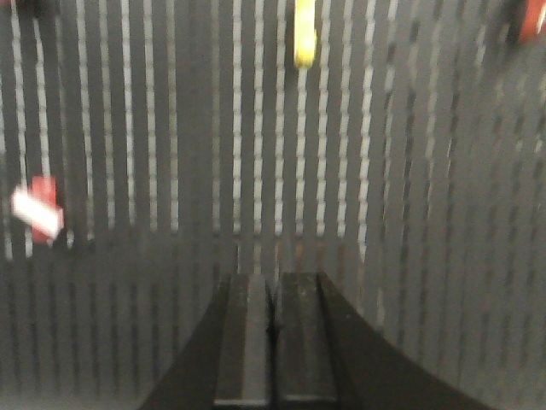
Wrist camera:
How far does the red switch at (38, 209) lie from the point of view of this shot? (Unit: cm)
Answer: In this image, the depth of the red switch at (38, 209) is roughly 31.7 centimetres.
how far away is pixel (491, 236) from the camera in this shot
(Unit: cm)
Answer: The depth of pixel (491, 236) is 32.2 centimetres.
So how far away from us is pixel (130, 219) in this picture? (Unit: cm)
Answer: The depth of pixel (130, 219) is 32.6 centimetres.
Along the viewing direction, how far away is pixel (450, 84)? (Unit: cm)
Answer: In camera coordinates, pixel (450, 84) has a depth of 31.2 centimetres.
